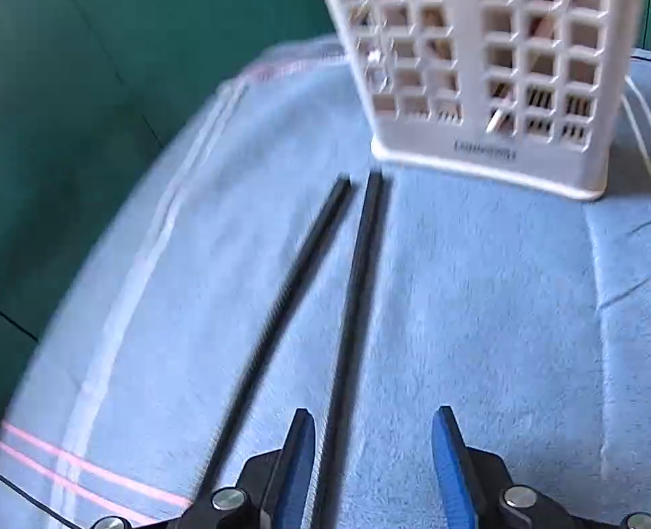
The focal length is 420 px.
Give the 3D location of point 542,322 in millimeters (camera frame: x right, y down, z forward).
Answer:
(90, 23, 156)

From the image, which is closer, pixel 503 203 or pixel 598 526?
pixel 598 526

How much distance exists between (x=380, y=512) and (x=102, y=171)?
2.043 ft

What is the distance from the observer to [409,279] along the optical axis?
0.617 feet

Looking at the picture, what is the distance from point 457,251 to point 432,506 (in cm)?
11.5

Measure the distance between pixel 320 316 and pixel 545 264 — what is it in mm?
107

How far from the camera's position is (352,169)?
24.6 centimetres

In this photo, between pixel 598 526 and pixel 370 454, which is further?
pixel 370 454

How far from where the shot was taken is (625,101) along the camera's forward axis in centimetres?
21.1

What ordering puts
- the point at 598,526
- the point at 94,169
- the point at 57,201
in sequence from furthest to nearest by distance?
the point at 94,169
the point at 57,201
the point at 598,526

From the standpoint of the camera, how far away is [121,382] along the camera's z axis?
0.202 metres

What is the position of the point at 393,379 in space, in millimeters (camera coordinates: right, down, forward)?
(27, 46, 161)

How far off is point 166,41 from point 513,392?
72.2cm

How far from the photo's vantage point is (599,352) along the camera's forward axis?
13.9 cm

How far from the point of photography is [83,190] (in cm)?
54.8

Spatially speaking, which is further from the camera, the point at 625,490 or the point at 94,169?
the point at 94,169

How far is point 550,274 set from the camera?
0.167m

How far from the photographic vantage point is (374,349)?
0.564 feet

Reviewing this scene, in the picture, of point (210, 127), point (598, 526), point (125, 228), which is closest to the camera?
point (598, 526)

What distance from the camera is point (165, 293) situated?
23.1 centimetres

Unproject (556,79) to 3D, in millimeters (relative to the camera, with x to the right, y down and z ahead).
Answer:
(93, -81, 142)

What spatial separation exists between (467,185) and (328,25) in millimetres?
970

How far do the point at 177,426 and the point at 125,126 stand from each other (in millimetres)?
567
